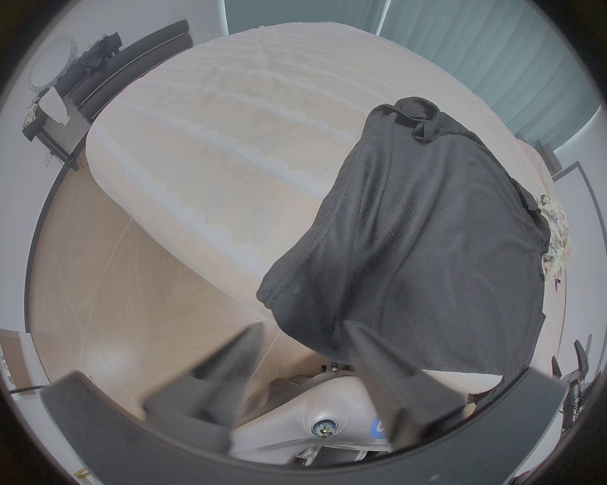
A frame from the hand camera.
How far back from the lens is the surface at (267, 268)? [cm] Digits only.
11.5
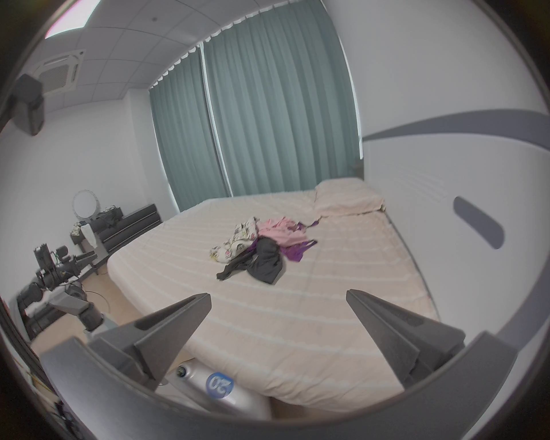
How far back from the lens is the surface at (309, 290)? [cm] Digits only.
42.4
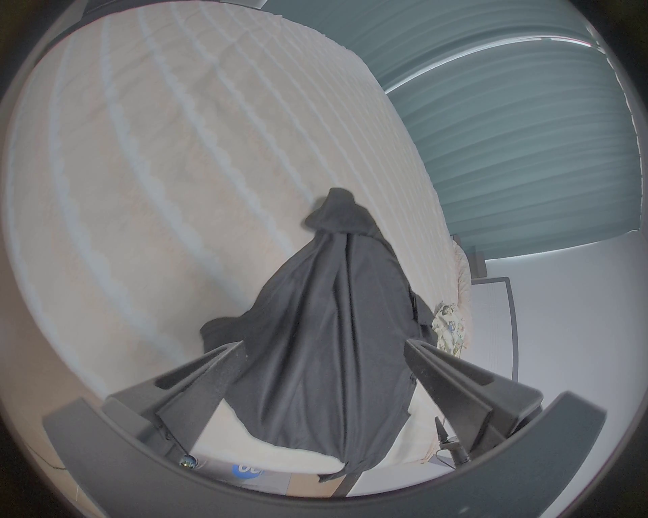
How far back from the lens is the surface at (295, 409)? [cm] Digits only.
16.3
